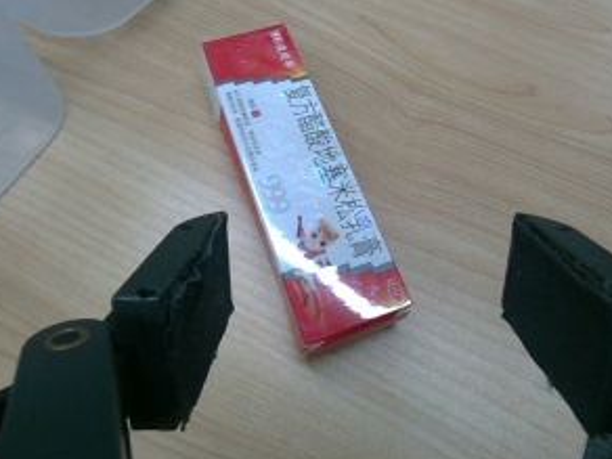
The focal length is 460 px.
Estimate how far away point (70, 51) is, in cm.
22.6
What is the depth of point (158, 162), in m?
0.202
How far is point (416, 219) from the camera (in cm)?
19.6
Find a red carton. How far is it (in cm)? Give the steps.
Position in the image: (328, 248)
Edges: (252, 200), (348, 165)
Span in the image = sqrt((348 - 252)^2 + (200 - 165)^2) = 102 px
True span ≈ 3.9 cm
Distance from the camera = focal length * true span / span in the image = 460 * 3.9 / 102 = 17.6 cm
